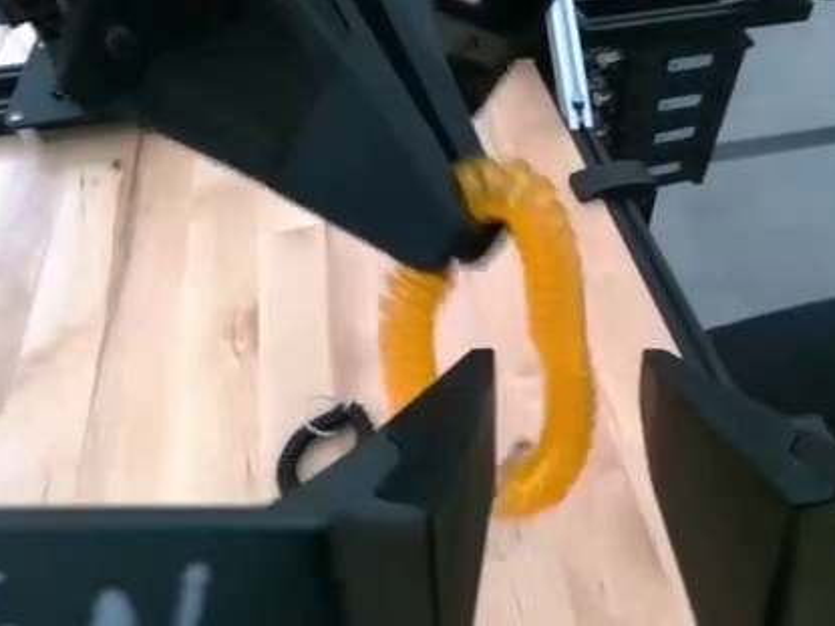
Sideways move to line up with the orange spring keychain at pixel column 510, row 194, please. 1.1 cm to the left
In gripper-forward terms, how far away is the orange spring keychain at pixel column 510, row 194 from the tips? 0.5 cm
Please tell me how far I should go up or down in the gripper's own frame to center on the orange spring keychain at pixel column 510, row 194. 3.1 cm up
